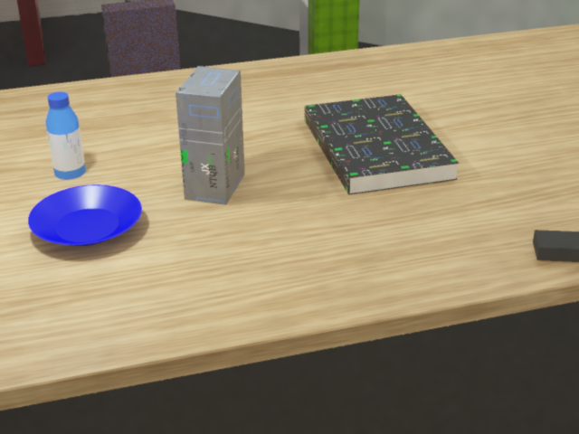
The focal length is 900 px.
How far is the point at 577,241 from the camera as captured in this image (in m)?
1.166

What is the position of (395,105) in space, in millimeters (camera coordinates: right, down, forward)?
(176, -185, 1495)

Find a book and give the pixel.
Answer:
(379, 144)

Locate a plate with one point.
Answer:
(84, 214)

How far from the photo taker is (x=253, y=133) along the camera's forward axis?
4.846ft

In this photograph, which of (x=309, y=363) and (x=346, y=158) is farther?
(x=309, y=363)

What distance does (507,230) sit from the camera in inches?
48.39

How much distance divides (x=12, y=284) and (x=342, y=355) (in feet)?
3.656

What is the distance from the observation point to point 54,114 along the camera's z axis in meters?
1.305

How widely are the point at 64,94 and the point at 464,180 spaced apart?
23.66 inches

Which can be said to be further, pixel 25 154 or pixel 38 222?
pixel 25 154

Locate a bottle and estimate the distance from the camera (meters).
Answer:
(64,137), 1.317 meters

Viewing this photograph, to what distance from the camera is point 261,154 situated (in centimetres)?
141.7

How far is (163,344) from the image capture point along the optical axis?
103.5 cm

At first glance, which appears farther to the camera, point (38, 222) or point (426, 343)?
point (426, 343)

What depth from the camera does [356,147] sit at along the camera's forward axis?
1.371 metres

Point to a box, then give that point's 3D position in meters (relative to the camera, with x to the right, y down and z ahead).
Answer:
(211, 134), at (-0.107, -0.113, 1.232)

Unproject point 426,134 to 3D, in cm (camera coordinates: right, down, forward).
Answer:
(21.4, -12.9, 140.7)

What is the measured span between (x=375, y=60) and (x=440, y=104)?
0.219 meters

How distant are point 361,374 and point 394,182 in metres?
0.846

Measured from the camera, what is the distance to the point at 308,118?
1487 mm
